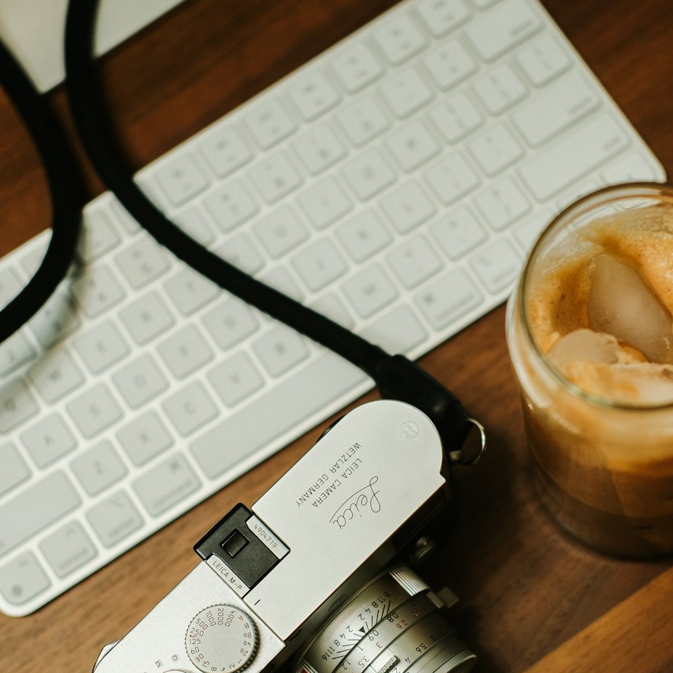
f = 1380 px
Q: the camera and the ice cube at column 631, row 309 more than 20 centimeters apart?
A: yes
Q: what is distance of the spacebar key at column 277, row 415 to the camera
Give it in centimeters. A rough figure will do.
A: Looks like 49 centimeters.
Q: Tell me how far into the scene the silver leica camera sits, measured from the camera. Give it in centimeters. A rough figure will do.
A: It's about 43 centimeters away.
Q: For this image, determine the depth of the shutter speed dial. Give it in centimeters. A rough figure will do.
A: The shutter speed dial sits about 43 centimeters away.
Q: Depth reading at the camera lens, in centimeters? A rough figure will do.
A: 43 centimeters, roughly.
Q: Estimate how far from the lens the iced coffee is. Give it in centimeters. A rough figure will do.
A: 39 centimeters.
